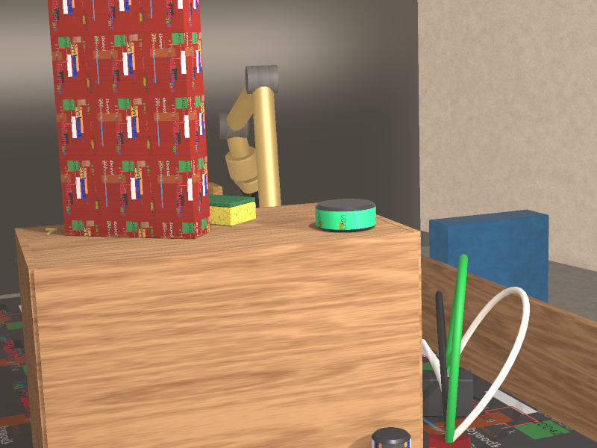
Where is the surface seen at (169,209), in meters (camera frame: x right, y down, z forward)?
(-0.175, -0.020, 1.384)

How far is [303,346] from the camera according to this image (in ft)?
4.432

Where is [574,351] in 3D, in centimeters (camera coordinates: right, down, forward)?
(50.0, 23.0, 183.8)

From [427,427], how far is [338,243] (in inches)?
21.17

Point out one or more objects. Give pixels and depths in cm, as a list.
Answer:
- can (345, 215): 138.5 cm

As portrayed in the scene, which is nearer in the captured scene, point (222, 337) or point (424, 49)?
point (222, 337)

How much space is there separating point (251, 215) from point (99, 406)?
38.1cm

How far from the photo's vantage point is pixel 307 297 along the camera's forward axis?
1341 millimetres

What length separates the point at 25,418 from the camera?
1846mm

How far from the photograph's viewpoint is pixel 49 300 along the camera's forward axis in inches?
48.61

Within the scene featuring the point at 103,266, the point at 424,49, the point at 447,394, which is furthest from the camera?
the point at 424,49

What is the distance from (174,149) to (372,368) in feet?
1.312

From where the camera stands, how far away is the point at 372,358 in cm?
138.6

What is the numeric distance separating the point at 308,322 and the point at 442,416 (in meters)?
0.538

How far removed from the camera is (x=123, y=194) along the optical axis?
1401 mm

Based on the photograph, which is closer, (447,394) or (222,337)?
(222,337)

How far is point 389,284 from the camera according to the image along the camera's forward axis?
1.377 metres

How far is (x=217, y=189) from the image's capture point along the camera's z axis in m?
4.082
